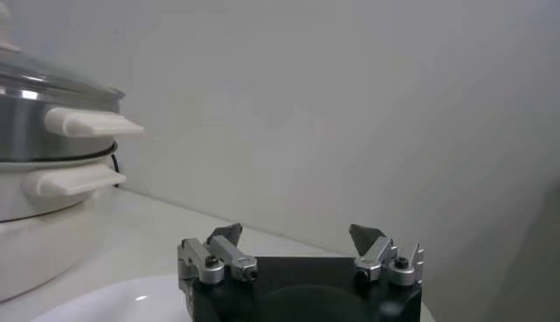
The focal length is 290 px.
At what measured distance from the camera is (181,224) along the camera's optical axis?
54.5 centimetres

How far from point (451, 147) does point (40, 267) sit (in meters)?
0.630

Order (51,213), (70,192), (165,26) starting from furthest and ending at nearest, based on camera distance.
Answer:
1. (165,26)
2. (51,213)
3. (70,192)

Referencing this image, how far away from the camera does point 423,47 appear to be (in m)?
0.517

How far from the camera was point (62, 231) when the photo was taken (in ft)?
0.990

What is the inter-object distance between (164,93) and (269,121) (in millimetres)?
237

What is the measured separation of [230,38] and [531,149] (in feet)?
1.993

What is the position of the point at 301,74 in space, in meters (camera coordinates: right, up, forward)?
(0.035, 0.170, 0.558)

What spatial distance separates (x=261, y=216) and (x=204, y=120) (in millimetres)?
236

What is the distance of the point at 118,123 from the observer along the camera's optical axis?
295 mm

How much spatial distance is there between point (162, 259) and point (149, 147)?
29.0 cm

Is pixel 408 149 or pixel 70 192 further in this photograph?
pixel 408 149

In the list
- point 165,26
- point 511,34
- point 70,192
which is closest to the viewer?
point 70,192

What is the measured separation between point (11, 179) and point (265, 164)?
400 millimetres

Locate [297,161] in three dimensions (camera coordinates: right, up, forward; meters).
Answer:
(0.030, 0.002, 0.580)

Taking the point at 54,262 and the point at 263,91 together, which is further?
the point at 263,91

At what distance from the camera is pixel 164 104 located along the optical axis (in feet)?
2.006

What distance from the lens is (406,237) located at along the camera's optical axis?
571 mm

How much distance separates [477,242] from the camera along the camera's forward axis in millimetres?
557

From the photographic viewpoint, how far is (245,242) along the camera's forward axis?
537 millimetres

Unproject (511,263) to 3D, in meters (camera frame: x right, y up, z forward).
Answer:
(0.447, -0.199, 0.556)

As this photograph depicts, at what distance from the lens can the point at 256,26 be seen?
1.864ft
